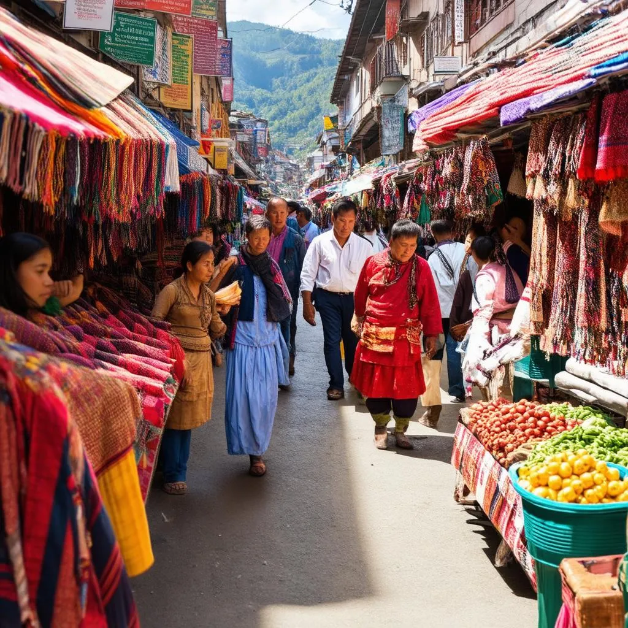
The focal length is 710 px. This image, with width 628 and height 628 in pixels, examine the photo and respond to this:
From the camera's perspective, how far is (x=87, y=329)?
3.30m

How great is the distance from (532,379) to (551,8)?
6225 mm

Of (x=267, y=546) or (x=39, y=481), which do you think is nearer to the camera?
(x=39, y=481)

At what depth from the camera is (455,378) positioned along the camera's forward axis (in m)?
7.51

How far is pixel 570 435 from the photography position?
3639 millimetres

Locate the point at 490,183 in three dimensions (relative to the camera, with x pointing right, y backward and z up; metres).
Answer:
(1.36, -5.45, 1.01)

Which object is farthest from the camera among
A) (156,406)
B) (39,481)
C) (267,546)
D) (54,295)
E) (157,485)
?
(157,485)

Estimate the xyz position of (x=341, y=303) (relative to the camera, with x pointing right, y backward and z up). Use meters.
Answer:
(0.30, -7.60, 0.12)

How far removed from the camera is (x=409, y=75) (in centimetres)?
2000

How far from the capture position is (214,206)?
334 inches

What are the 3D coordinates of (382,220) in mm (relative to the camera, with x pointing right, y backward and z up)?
(1456, -14898, 1974)

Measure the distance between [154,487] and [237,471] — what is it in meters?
0.64

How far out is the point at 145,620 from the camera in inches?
127

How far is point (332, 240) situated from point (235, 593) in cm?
465

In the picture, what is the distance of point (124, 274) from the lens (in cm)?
546

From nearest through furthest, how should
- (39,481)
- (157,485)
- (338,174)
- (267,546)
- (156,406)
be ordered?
1. (39,481)
2. (156,406)
3. (267,546)
4. (157,485)
5. (338,174)

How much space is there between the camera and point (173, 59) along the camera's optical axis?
35.3ft

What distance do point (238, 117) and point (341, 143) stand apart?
10867 mm

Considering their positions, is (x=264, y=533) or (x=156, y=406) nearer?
(x=156, y=406)

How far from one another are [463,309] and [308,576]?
3.49 m

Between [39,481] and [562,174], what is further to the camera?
[562,174]

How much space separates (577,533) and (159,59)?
7.35m

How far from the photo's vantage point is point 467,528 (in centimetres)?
434
